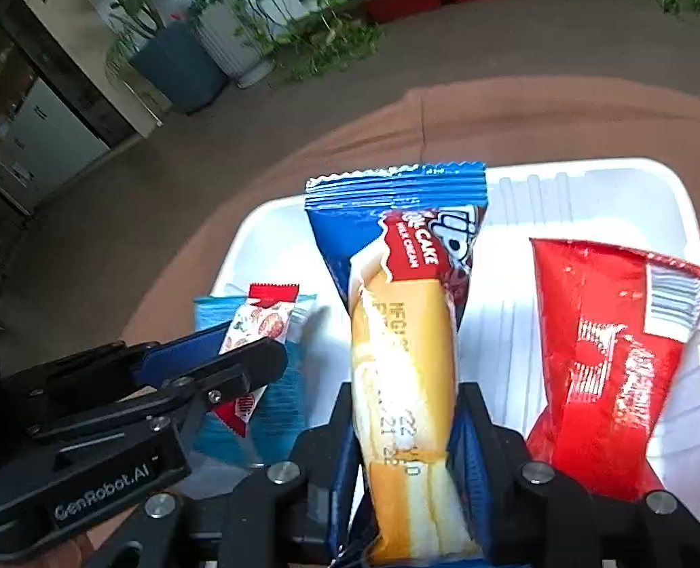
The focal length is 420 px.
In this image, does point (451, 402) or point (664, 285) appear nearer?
point (451, 402)

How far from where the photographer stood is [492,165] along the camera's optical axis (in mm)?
257

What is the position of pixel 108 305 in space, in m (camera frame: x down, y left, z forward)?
(0.093, 1.114, 1.668)

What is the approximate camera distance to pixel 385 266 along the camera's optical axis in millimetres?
107

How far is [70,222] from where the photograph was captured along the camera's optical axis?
2797 mm

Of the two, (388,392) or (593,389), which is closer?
(388,392)

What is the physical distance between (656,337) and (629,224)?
0.303ft

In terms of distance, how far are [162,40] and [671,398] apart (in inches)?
99.82

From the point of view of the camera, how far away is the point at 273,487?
7.3cm

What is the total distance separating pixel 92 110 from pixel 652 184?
11.522 ft

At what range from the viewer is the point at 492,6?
1.434 meters

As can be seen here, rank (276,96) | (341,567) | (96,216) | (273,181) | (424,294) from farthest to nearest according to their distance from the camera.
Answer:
(96,216), (276,96), (273,181), (424,294), (341,567)

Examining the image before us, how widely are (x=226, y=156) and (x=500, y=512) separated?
1.891 metres

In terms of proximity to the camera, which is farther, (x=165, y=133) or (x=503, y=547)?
(x=165, y=133)

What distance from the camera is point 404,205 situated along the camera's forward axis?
0.397ft

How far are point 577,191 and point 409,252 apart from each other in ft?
0.453

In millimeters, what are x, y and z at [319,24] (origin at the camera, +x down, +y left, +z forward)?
(-1256, 191, 1731)

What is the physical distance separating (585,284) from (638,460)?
0.066m

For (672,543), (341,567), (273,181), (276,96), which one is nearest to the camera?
(672,543)

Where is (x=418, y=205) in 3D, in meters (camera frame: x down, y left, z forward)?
(-0.023, -0.020, 0.121)

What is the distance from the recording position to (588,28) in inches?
42.55

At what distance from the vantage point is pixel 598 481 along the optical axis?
108 millimetres

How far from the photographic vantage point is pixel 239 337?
0.225 meters
